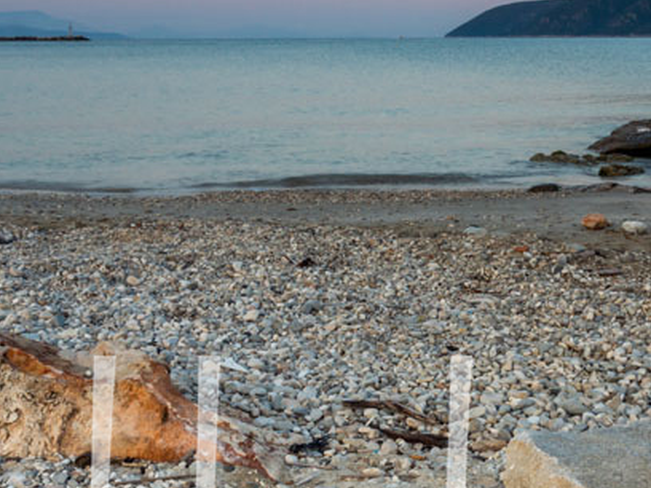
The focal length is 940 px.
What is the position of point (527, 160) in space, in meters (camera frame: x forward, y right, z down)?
(16.88, 3.65, -1.53)

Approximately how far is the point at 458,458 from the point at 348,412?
72 centimetres

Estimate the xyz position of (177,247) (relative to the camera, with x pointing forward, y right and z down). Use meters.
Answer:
(8.59, -1.27, 0.05)

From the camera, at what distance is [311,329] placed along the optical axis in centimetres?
592

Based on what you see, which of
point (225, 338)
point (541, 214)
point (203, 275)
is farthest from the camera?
point (541, 214)

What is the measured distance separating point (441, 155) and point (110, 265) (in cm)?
1066

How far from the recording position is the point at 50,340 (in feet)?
18.8

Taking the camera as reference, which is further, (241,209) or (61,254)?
(241,209)

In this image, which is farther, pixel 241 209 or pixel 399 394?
pixel 241 209

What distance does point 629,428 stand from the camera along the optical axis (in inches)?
141

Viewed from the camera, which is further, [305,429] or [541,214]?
[541,214]

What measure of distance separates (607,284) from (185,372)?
3.28m

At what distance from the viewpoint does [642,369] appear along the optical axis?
4.93 m

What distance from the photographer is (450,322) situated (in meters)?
5.95

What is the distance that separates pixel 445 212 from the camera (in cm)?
1100

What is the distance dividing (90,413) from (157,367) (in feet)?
1.10

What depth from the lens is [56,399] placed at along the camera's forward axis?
4133mm

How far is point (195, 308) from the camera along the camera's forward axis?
21.1ft

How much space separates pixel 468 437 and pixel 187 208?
8540 millimetres

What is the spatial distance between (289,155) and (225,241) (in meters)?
9.19

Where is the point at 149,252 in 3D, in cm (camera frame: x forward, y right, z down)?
(834, -147, 9)

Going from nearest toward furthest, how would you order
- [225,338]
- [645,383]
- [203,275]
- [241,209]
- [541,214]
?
[645,383], [225,338], [203,275], [541,214], [241,209]

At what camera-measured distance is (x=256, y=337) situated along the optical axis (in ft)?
19.0
